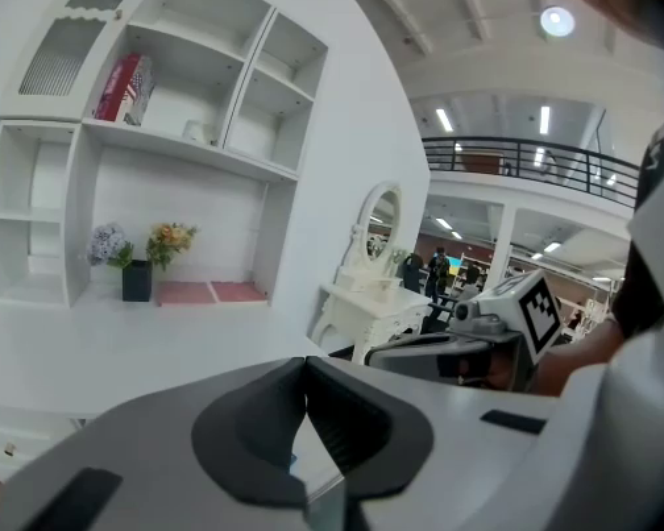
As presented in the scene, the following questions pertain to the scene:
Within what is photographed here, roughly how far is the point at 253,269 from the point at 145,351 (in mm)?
619

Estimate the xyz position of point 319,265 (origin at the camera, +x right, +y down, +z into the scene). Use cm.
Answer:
(-7.8, 0.0, 124.7)

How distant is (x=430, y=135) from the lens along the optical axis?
14.216 feet

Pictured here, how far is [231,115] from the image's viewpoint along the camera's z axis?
1.527 ft

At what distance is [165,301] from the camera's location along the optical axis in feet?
1.696

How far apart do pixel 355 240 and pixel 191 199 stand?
1.049 meters

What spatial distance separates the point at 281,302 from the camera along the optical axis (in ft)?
3.613

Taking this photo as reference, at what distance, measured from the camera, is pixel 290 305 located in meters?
1.163

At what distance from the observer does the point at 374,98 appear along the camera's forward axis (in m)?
1.187

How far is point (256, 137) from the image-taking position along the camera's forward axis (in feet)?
2.444

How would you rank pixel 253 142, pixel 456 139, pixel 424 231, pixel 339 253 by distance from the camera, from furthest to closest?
pixel 424 231 → pixel 456 139 → pixel 339 253 → pixel 253 142

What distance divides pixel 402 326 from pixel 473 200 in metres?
3.452

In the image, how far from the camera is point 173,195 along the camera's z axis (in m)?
0.591

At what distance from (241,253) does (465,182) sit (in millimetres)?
4282

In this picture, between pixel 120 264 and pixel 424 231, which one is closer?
pixel 120 264

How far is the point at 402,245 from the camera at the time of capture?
2.001 meters

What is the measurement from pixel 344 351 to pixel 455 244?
505.7cm

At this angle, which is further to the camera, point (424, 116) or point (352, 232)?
point (424, 116)

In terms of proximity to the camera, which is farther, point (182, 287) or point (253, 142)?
point (253, 142)

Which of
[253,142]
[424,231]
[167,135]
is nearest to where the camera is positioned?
[167,135]

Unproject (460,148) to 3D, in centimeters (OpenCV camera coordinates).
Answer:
(290.7, -255.2, 371.1)

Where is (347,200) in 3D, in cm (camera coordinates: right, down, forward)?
(10.4, -42.2, 126.7)

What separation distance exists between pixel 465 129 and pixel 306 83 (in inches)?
203.52
